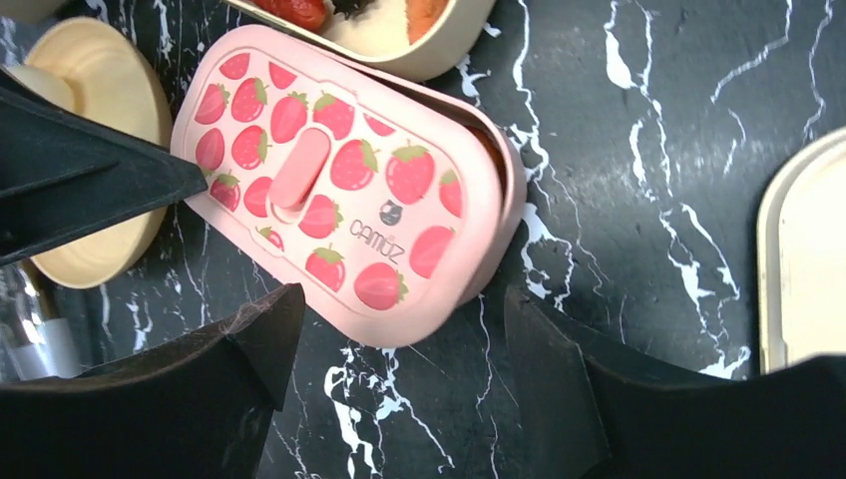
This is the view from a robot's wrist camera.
1. Am I, at my fingertips, closer than 10 centimetres to the strawberry lunch-box lid at (353, 195)? Return a boolean.
true
2. Am I, at my fingertips, closer than 55 centimetres to the beige oval inner lid at (83, 50)? Return a boolean.
true
